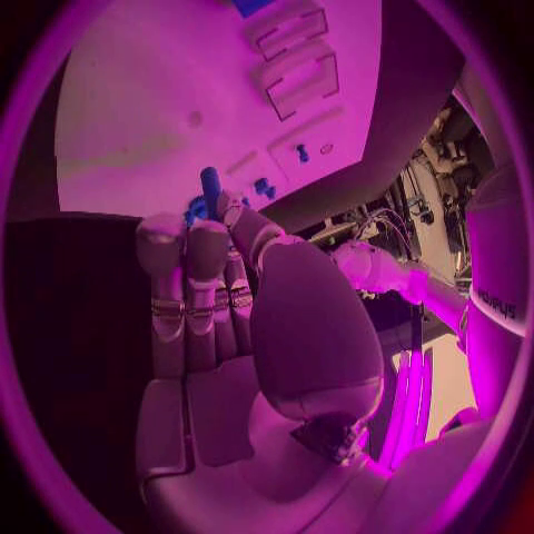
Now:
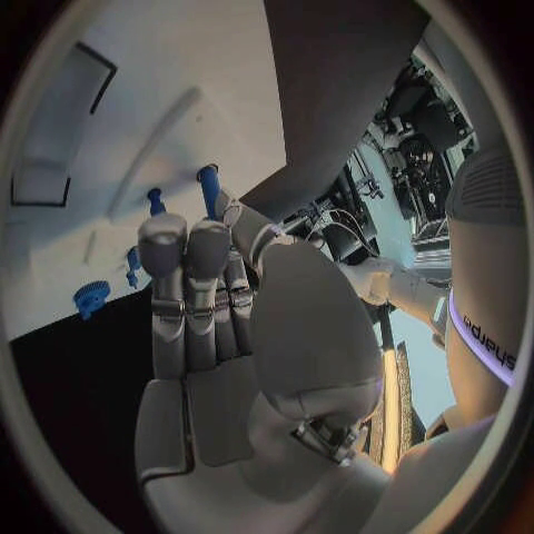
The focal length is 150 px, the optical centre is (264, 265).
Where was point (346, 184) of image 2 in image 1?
[398, 196]
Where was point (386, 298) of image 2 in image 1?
[421, 298]
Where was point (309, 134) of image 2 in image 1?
[378, 143]
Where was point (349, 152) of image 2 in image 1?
[403, 165]
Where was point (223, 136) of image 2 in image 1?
[338, 131]
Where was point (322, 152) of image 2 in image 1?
[383, 159]
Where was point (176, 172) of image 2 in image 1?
[312, 141]
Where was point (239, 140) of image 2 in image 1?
[343, 137]
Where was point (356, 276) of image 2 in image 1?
[398, 270]
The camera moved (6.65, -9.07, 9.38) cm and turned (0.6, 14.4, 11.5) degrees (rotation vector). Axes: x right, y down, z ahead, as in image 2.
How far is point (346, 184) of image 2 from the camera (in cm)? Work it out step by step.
Match in image 1: (398, 196)
Lens distortion: too large to triangulate
Depth ≈ 51.3 cm
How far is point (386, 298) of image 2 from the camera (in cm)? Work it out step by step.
Match in image 1: (421, 298)
Lens distortion: too large to triangulate
Depth ≈ 38.5 cm
